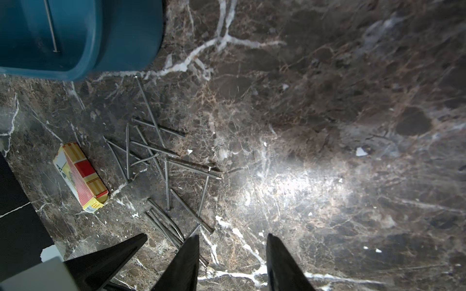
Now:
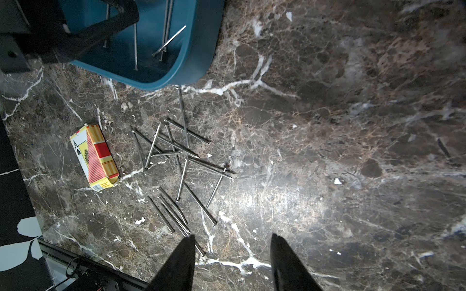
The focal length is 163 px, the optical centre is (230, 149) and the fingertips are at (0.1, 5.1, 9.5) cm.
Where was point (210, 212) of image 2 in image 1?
[204, 219]
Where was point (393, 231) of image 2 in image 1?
[462, 211]
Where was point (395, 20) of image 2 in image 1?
out of view
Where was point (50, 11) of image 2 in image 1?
out of view
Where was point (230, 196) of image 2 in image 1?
[224, 196]
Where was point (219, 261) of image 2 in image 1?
[228, 273]
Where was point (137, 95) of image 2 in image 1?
[101, 98]
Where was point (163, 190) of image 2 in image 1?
[153, 201]
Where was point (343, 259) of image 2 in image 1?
[386, 258]
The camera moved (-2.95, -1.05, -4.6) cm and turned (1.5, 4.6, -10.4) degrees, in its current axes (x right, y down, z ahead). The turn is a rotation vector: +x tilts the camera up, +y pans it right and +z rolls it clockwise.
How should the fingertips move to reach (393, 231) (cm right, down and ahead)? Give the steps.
Match in image 1: (462, 211)
Lens distortion: small
With the camera's turn undone = (462, 211) rotated by (-1.5, -4.6, 10.4) degrees = (416, 246)
Disparity in x = 416 - 393 = 23 px
Pixels from centre = 416 - 230 = 186 px
Depth = (focal length * move right - pixels from centre * move ahead) / disparity = (163 * (-2.95) - 186 * (-4.6)) / 23 = (-480.85 - (-855.6)) / 23 = 374.75 / 23 = 16.3 cm
Right of the camera: about 16.3 cm
Down from the camera: about 7.7 cm
From the fingertips = (right, down, depth) - fingertips = (16.3, 7.7, 16.3) - (0.1, 5.1, 9.5) = (16.2, 2.6, 6.8) cm
Between the fingers? no
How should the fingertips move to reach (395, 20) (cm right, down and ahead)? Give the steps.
Match in image 1: out of view, so can't triangulate
Estimated depth: about 12.8 cm
Right of the camera: about 12.9 cm
Down from the camera: about -9.5 cm
From the fingertips = (right, down, depth) - fingertips = (12.9, -9.5, 12.8) - (0.1, 5.1, 9.5) = (12.8, -14.6, 3.3) cm
Between the fingers? no
